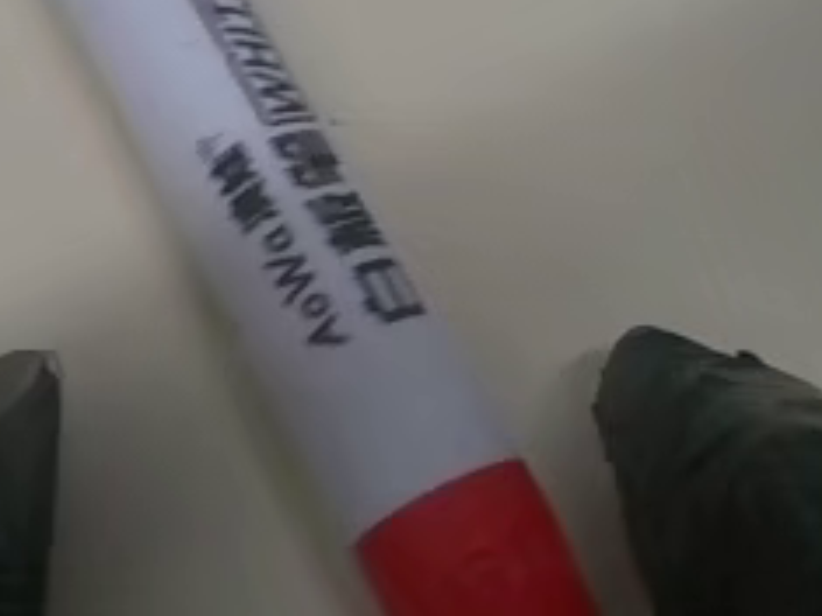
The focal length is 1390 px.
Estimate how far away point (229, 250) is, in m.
0.103
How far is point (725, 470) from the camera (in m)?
0.086
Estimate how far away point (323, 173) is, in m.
0.104
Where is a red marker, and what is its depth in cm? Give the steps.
Pixel: (225, 127)
Endpoints: (233, 327), (390, 242)
Size in pixels = sqrt((390 - 233)^2 + (327 - 242)^2) = 179 px
True size: about 1.3 cm
Depth = focal length * true size / size in pixels = 1390 * 1.3 / 179 = 10.1 cm
